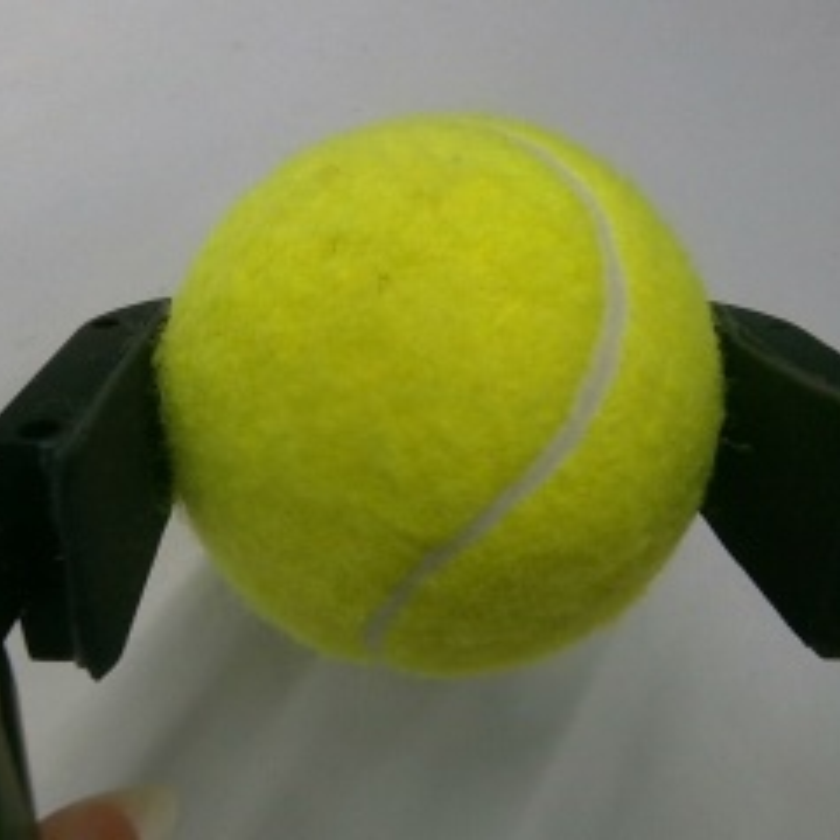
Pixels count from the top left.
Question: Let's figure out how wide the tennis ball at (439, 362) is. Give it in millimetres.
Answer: 65

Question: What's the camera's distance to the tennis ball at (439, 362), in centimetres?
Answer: 7

